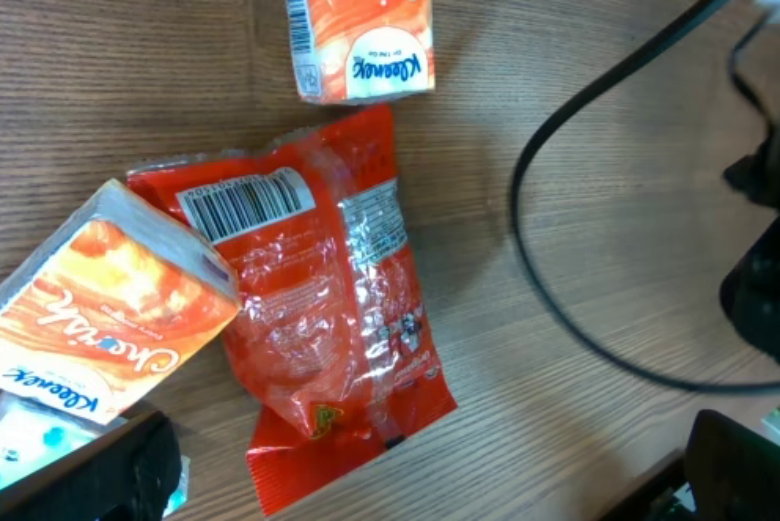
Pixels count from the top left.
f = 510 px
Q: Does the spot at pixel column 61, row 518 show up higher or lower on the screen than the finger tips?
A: Lower
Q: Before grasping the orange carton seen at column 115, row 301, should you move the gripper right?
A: No
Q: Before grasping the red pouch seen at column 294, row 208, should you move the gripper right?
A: No
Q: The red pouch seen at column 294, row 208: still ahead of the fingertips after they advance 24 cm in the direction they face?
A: No
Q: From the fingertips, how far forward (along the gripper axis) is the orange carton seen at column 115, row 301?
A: 60 mm
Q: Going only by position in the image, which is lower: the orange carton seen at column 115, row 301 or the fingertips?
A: The fingertips
